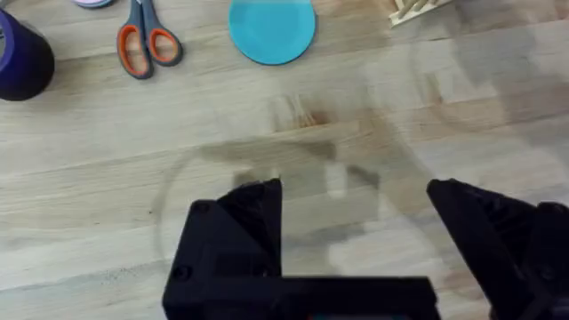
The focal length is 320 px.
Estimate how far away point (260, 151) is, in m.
0.43
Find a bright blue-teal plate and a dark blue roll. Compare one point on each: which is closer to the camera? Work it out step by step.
Bright blue-teal plate: at (271, 23), depth ≈ 43.1 cm
Dark blue roll: at (27, 60), depth ≈ 36.7 cm
Depths: 36.7 < 43.1
Closer: dark blue roll
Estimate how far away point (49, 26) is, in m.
0.42
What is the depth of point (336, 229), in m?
0.43
